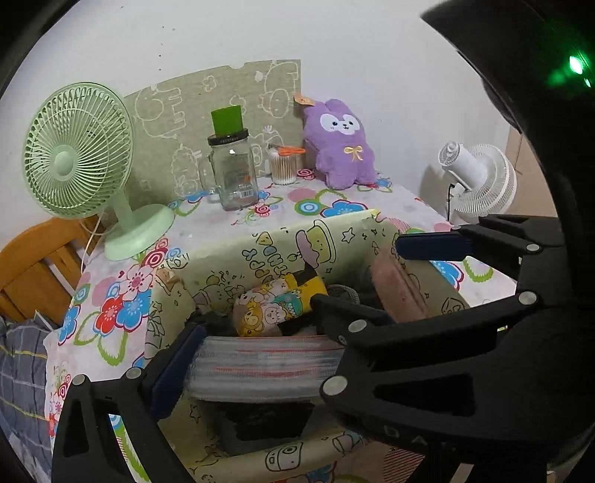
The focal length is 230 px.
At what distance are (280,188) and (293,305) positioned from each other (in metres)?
0.355

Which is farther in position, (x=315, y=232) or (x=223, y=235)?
(x=223, y=235)

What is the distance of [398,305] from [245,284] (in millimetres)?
126

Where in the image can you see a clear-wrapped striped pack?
(260,365)

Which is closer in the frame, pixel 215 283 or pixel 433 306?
pixel 433 306

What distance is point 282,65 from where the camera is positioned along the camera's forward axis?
36.4cm

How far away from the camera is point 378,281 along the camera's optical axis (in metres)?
0.185

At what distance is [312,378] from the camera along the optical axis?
3.28 inches

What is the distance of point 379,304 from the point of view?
7.24 inches

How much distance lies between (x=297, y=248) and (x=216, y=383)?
129 mm

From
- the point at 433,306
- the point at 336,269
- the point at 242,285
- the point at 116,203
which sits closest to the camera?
the point at 433,306

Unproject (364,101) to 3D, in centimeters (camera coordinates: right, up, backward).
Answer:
(16.9, 41.1, -47.2)

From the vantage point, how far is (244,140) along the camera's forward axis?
339 mm

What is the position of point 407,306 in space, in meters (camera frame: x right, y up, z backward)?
(0.079, -0.035, -0.153)

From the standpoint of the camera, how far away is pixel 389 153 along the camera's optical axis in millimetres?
596

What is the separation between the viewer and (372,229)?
0.199 m

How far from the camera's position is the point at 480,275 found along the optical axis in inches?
9.89

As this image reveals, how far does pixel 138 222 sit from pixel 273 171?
304mm
